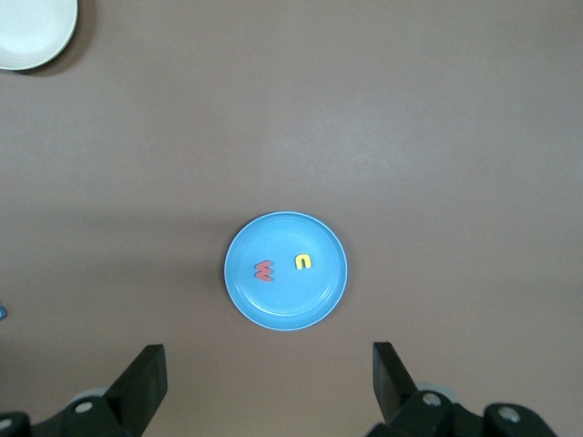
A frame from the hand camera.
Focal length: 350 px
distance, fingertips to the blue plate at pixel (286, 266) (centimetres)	42.0
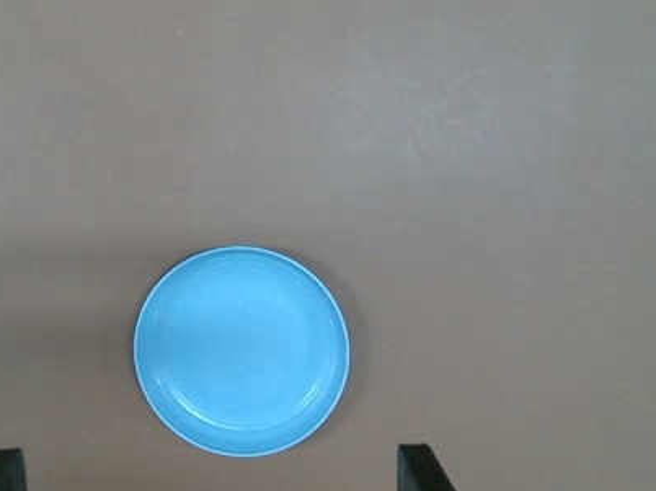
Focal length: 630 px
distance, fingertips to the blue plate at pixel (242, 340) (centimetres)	43.3
